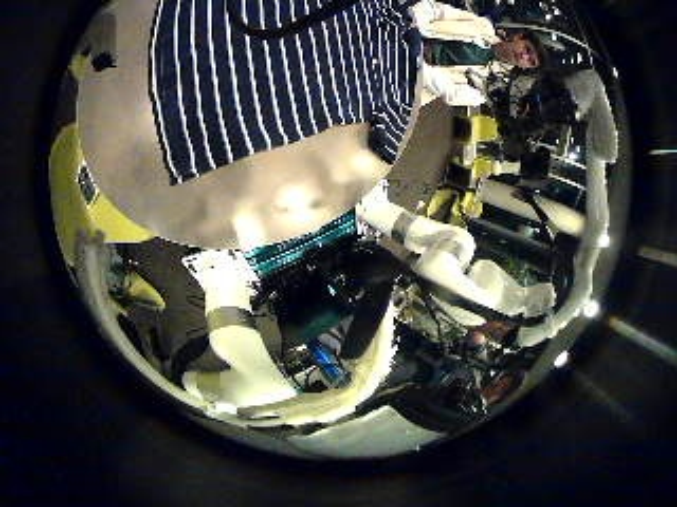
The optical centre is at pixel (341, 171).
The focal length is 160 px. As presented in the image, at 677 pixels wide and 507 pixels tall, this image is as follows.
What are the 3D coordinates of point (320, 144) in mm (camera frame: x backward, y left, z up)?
(-294, 38, 49)

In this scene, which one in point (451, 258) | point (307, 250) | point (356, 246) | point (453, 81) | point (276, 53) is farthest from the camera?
point (453, 81)

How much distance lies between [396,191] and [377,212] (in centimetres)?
149.2

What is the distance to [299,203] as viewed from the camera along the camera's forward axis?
0.974ft

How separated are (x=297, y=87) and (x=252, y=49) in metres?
0.10

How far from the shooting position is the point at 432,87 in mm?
642

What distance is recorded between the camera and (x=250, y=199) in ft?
0.79

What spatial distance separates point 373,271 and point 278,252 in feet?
0.84

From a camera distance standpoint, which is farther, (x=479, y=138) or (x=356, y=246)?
(x=479, y=138)

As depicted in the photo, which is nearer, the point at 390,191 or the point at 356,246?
the point at 356,246

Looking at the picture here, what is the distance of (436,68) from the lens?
589 mm

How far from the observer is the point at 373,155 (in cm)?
38.3

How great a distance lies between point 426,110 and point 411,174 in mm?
855

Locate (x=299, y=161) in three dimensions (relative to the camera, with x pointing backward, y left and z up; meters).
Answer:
(-0.278, 0.073, 0.017)

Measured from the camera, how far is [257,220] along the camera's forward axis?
0.835ft

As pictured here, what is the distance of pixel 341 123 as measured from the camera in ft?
0.97

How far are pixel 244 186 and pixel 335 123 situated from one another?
0.19 m

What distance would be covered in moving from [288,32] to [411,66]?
300 millimetres

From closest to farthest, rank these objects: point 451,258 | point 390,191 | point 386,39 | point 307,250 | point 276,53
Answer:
point 276,53 < point 451,258 < point 386,39 < point 307,250 < point 390,191

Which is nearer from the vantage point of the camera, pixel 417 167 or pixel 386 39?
pixel 386 39

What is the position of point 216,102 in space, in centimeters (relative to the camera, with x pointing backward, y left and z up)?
(-17.4, 17.1, 9.5)

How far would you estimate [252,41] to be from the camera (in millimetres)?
175

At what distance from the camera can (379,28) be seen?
286 mm
